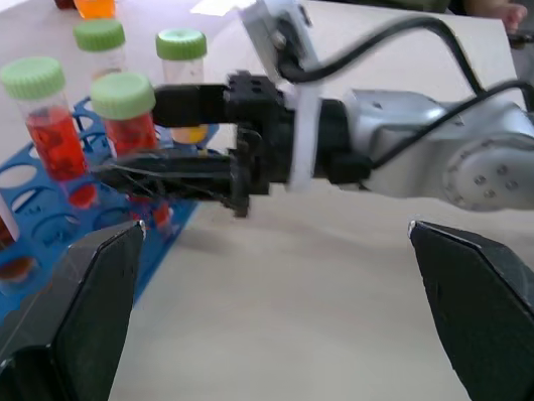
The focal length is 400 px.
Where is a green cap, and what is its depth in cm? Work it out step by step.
Pixel: (29, 78)
Endpoints: (3, 84), (62, 72)
Span in pixels = √((62 − 3)² + (84 − 72)²) = 60 px
Physical span ≈ 3.3 cm
Distance from the camera = focal length × physical span / span in pixels = 400 × 3.3 / 60 = 22.0 cm
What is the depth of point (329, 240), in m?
0.284
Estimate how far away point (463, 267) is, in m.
0.080
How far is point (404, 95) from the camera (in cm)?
22.8
